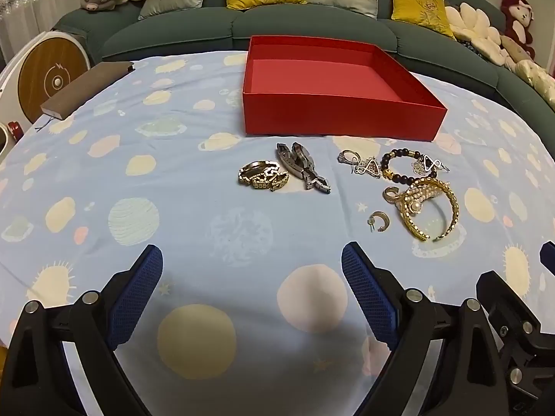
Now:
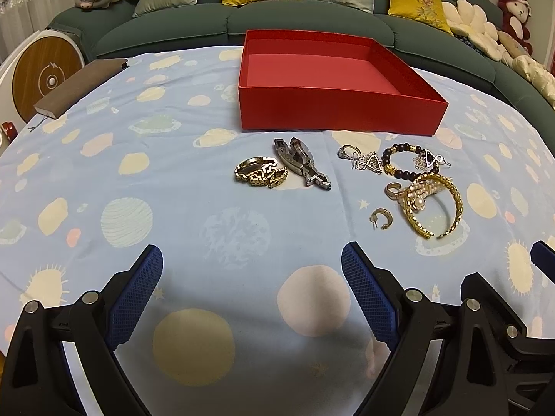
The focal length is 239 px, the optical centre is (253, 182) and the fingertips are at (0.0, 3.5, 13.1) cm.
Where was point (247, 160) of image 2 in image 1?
[250, 164]
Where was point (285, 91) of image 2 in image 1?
[289, 98]
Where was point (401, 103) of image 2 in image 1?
[401, 109]
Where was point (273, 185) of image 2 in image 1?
[274, 188]
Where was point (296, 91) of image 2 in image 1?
[299, 97]
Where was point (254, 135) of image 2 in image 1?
[257, 140]
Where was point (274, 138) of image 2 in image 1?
[277, 143]
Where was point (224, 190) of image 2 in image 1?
[228, 192]
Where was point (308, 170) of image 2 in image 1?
[309, 174]
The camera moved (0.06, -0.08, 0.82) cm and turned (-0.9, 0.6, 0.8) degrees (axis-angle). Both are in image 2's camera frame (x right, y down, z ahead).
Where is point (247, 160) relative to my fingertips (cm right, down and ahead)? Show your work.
Match in image 1: (250, 164)
Lens distortion: small
Without the rotation = (250, 164) rotated by (0.9, -0.6, -0.8) degrees = (247, 160)
Shift in x = 247 − 247 = 0 px, too small to triangulate
Depth ≈ 19.2 cm
Right of the camera = (x − centre x) × depth ÷ focal length = (247 − 253) × 19.2 ÷ 239 = -0.5 cm
Down from the camera = (y − centre y) × depth ÷ focal length = (160 − 182) × 19.2 ÷ 239 = -1.8 cm
Offset = (right, down, depth) − fingertips = (-0.5, -1.8, 19.2) − (0.0, 3.5, 13.1) = (-0.5, -5.3, 6.1) cm
Is that point where the fingertips would close? no
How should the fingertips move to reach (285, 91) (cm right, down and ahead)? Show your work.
Match in image 1: (289, 98)
Lens distortion: small
Without the rotation = (289, 98) rotated by (0.9, -0.6, -0.8) degrees = (285, 93)
Shift in y = 93 − 91 = 2 px, too small to triangulate
Depth ≈ 20.5 cm
Right of the camera ≈ 3.0 cm
Down from the camera ≈ -8.3 cm
Offset = (right, down, depth) − fingertips = (3.0, -8.3, 20.5) − (0.0, 3.5, 13.1) = (3.0, -11.8, 7.4) cm
Is that point where the fingertips would close? no
